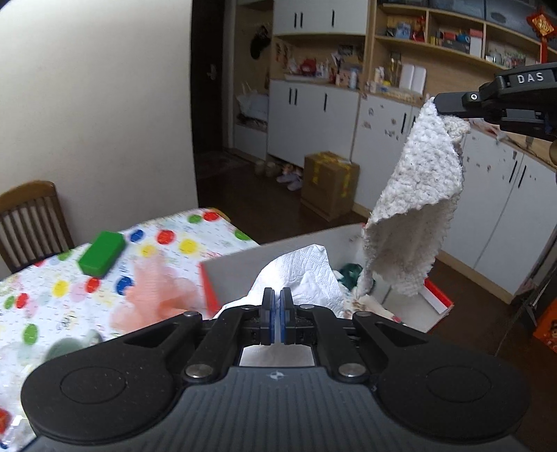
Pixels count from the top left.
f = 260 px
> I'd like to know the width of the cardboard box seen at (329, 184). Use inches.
Best guess: 16.5 in.
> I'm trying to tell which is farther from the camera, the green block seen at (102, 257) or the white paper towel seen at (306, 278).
the green block
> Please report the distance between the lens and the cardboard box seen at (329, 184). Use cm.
Around 180.0 cm.
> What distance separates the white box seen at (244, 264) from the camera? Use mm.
Roughly 355 mm.
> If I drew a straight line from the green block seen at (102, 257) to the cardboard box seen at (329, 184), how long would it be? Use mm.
roughly 1602 mm
